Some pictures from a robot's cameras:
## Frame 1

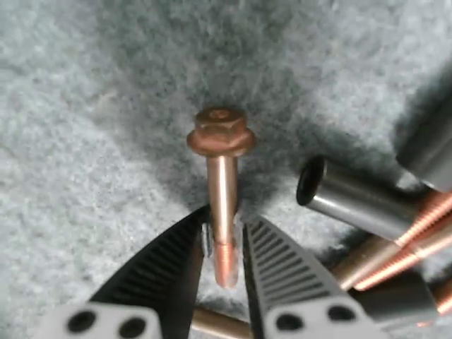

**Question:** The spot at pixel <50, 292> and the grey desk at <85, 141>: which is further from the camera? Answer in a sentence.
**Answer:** Of the spot at pixel <50, 292> and the grey desk at <85, 141>, the one with the larger depth is the spot at pixel <50, 292>.

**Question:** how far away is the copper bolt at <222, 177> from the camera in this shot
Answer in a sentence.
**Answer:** In this image, the depth of the copper bolt at <222, 177> is roughly 0.106 meters.

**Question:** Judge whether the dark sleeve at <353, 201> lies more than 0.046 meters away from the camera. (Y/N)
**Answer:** Y

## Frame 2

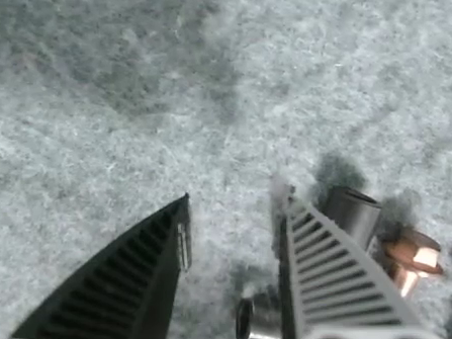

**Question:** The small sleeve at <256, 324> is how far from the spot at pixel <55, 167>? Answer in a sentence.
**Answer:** Measured point to point, the spot at pixel <55, 167> and the small sleeve at <256, 324> are 0.083 meters apart.

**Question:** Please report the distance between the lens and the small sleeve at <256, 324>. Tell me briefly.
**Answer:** The small sleeve at <256, 324> sits 0.153 meters from the camera.

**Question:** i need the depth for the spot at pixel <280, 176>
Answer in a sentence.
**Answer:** From the lens, the spot at pixel <280, 176> is about 0.155 meters away.

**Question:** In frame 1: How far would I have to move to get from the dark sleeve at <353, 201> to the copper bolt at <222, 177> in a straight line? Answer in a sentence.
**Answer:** The distance of the dark sleeve at <353, 201> from the copper bolt at <222, 177> is about 0.046 meters.

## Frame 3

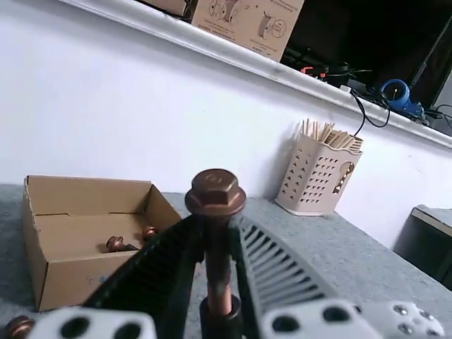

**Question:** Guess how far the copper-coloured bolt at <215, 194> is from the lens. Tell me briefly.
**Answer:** The depth of the copper-coloured bolt at <215, 194> is 0.108 meters.

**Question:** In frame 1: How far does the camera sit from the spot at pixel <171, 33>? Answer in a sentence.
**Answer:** Seen from the camera, the spot at pixel <171, 33> lies at a depth of 0.101 meters.

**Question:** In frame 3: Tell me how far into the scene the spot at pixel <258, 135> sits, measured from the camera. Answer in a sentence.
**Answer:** The spot at pixel <258, 135> lies at roughly 0.622 meters from the camera.

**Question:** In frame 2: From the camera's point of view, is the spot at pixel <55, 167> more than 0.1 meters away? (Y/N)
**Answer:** Y

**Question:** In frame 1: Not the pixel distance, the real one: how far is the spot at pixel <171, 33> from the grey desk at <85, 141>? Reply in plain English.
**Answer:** Straight-line distance, the spot at pixel <171, 33> to the grey desk at <85, 141>: 0.052 meters.

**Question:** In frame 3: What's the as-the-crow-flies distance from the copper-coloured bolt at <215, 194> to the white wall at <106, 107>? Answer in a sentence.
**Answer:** The distance of the copper-coloured bolt at <215, 194> from the white wall at <106, 107> is about 0.386 meters.

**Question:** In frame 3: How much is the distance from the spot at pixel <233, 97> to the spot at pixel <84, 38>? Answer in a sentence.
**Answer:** Measured in 3D, the distance from the spot at pixel <233, 97> to the spot at pixel <84, 38> is 0.248 meters.

